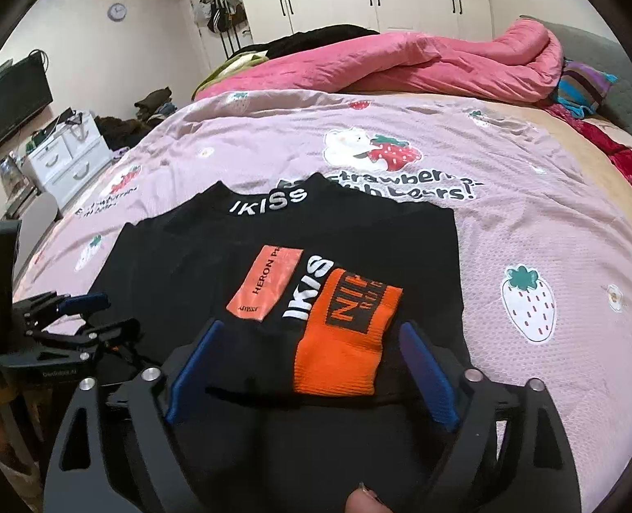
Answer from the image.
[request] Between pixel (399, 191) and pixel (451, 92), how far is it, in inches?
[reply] 26.3in.
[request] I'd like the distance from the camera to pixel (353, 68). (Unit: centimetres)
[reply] 55.7cm.
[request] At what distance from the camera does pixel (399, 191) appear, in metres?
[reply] 0.262m.
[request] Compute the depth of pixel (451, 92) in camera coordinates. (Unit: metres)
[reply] 0.597m.
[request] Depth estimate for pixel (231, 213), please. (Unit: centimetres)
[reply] 27.7cm.
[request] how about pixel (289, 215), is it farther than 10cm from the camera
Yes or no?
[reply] Yes.
